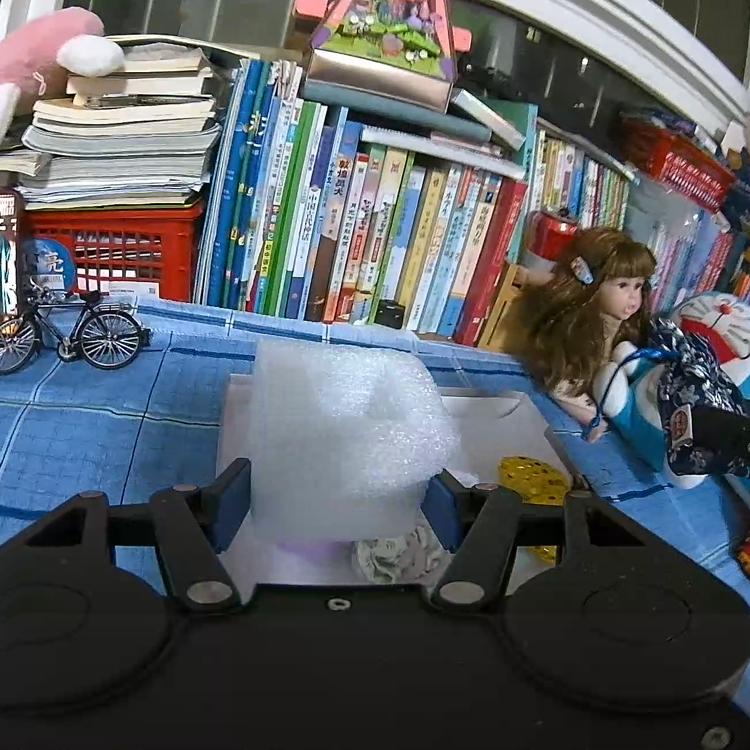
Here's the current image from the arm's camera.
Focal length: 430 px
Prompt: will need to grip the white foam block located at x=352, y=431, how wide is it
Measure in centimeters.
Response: 6.0

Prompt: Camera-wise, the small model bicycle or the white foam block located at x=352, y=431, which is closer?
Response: white foam block

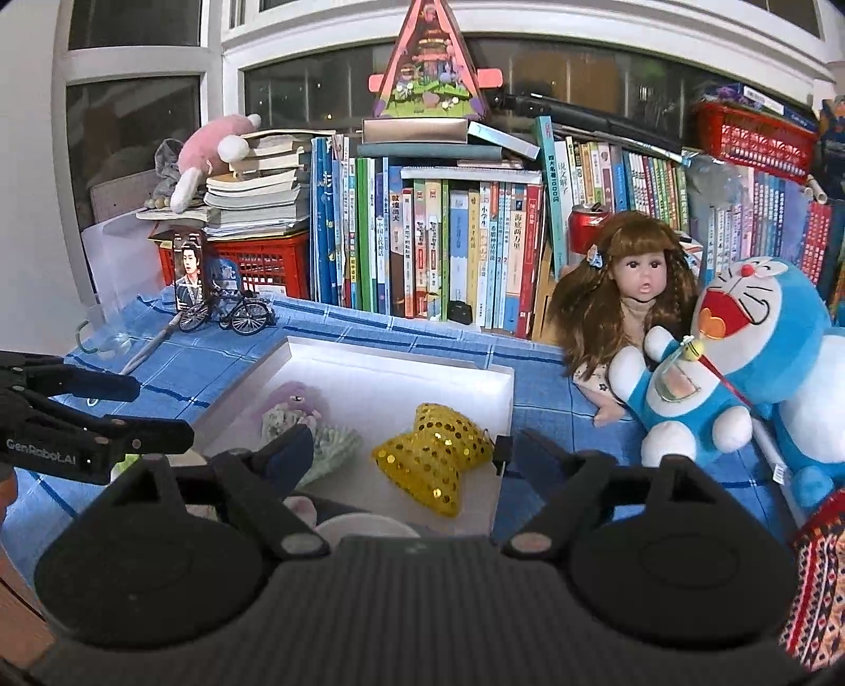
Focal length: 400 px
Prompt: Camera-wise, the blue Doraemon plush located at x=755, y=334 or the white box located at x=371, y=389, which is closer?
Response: blue Doraemon plush

